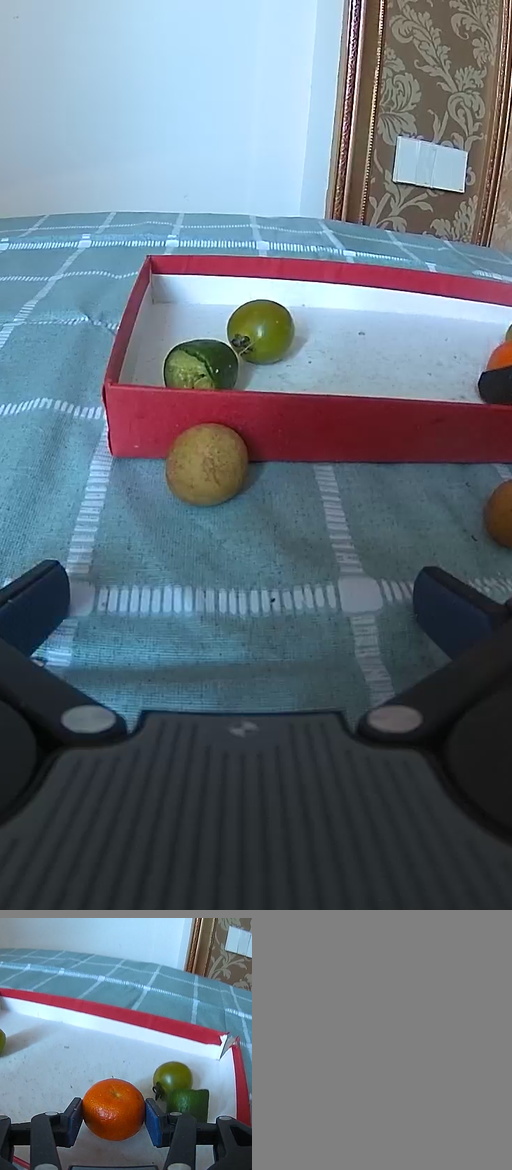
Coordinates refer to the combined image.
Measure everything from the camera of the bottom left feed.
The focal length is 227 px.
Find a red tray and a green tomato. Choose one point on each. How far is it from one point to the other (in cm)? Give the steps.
Red tray: pixel (109, 1009), depth: about 25.6 cm
Green tomato: pixel (173, 1075), depth: about 17.8 cm
Gap across the image: about 8.5 cm
Depth gap = 25.6 - 17.8 = 7.8 cm
Straight-line distance = sqrt(gap across the image^2 + depth gap^2) = sqrt(8.5^2 + 7.8^2) = 11.5 cm
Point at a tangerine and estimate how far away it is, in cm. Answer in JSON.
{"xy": [114, 1109], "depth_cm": 11.9}
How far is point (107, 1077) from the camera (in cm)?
21.0
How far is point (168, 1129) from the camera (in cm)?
9.1
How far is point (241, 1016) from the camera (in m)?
0.348
